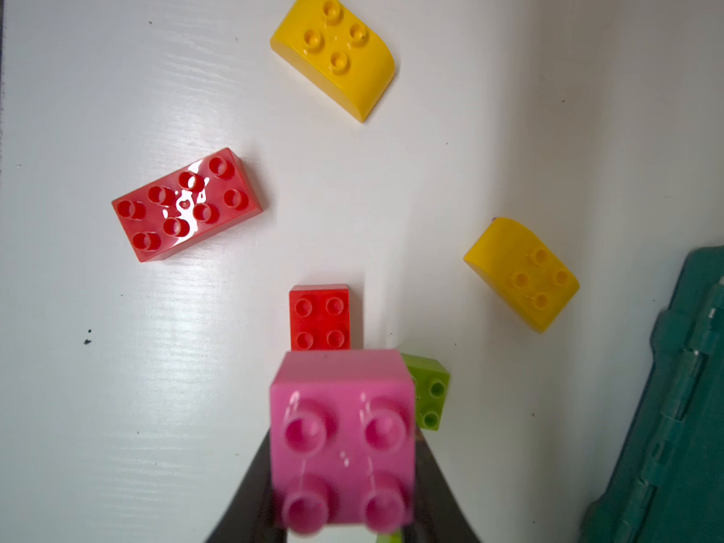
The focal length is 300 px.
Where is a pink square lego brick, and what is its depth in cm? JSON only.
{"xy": [340, 394], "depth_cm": 6.9}
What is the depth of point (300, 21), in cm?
15.2
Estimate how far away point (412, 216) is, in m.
0.178
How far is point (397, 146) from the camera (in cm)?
17.5
